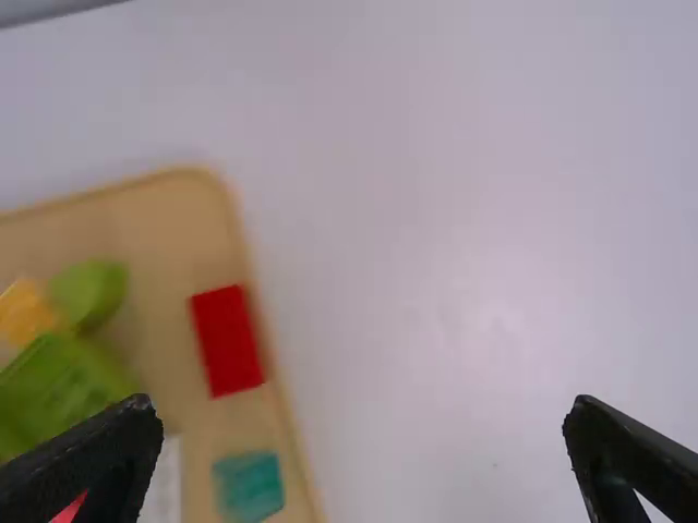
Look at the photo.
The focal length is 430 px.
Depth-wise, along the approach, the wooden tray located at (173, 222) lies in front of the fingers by 19.6 centimetres.
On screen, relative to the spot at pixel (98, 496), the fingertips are higher.
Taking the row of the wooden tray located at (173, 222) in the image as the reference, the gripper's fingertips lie below it.
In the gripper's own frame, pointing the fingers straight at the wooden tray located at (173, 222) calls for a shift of 12.3 centimetres to the left and 2.6 centimetres down.
